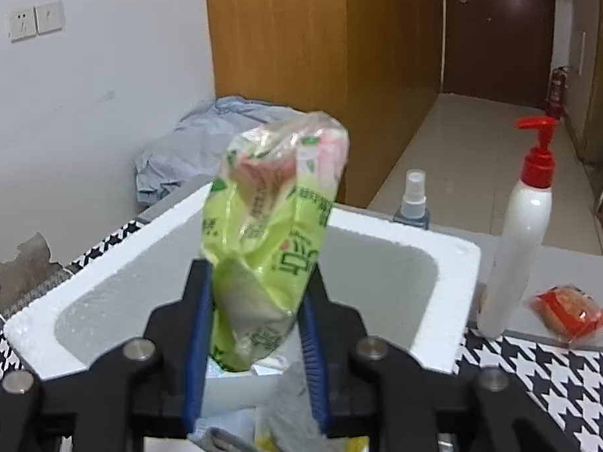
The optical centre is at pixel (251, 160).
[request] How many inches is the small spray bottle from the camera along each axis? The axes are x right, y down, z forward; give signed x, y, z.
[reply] 5.6, 1.2, 13.4
